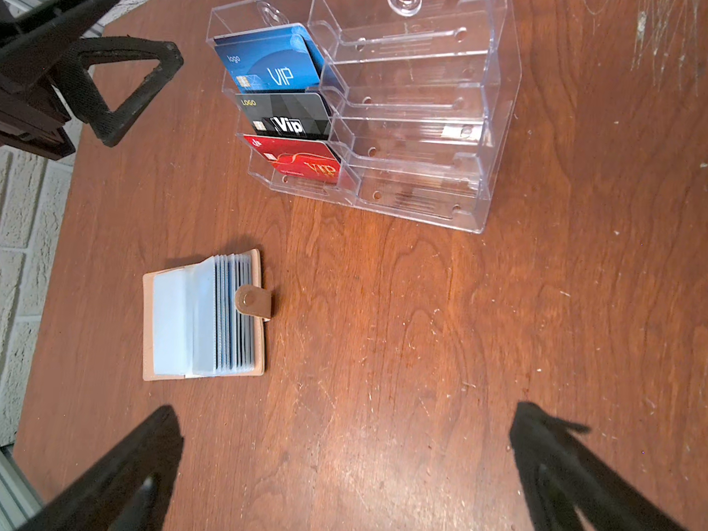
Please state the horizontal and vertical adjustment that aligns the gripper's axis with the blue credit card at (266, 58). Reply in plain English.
To aim the arm at the blue credit card at (266, 58), jog it 5.6 centimeters to the left and 8.5 centimeters up.
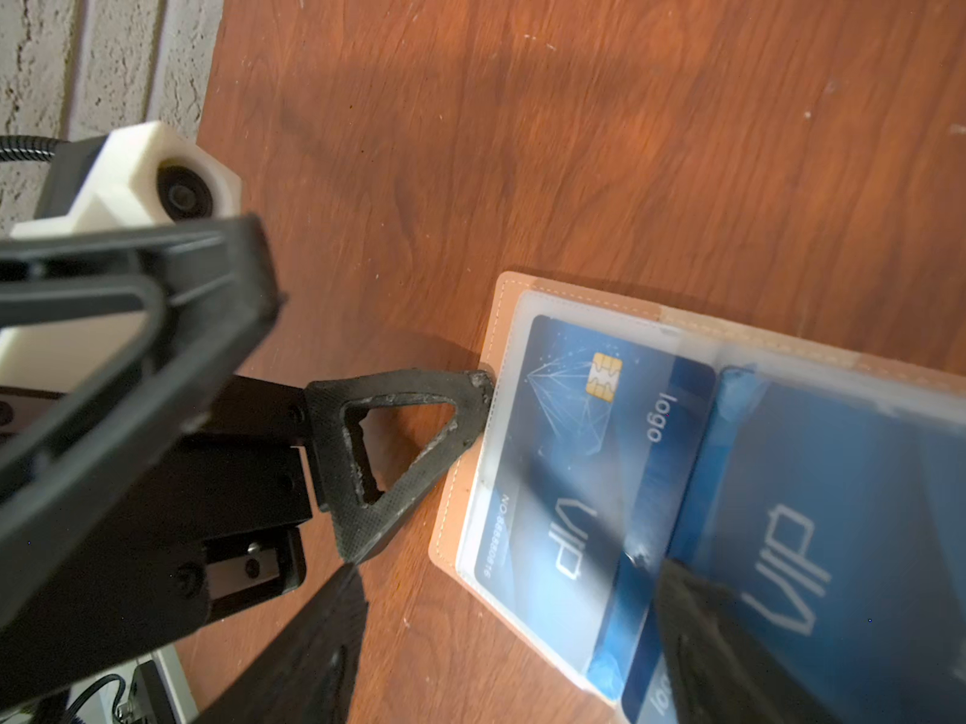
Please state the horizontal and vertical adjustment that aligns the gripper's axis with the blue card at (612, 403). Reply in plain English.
To aim the arm at the blue card at (612, 403), jog it 2.7 centimeters to the right and 2.5 centimeters up.
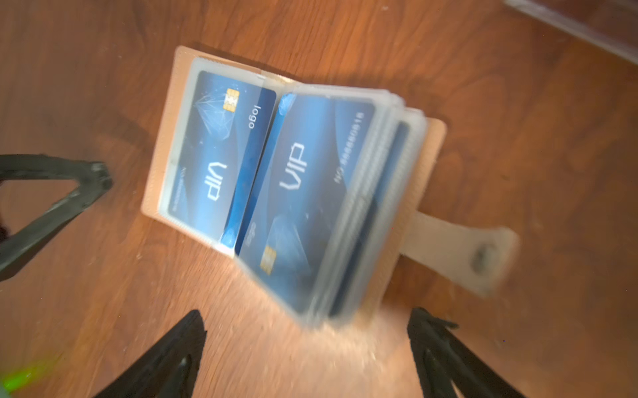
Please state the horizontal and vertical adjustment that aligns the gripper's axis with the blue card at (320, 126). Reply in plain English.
To aim the arm at the blue card at (320, 126), jog it 0.5 centimeters to the right and 6.9 centimeters up.
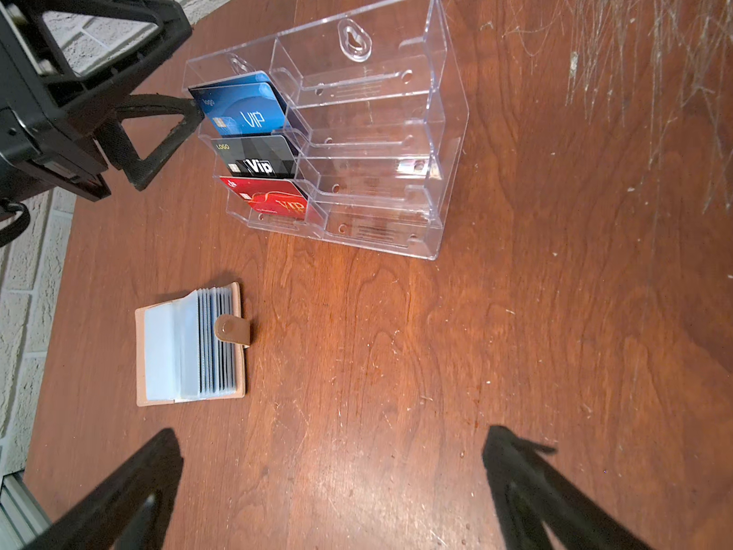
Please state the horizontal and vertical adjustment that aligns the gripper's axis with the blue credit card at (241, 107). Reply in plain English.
To aim the arm at the blue credit card at (241, 107), jog it 6.7 centimeters to the left and 8.6 centimeters up.
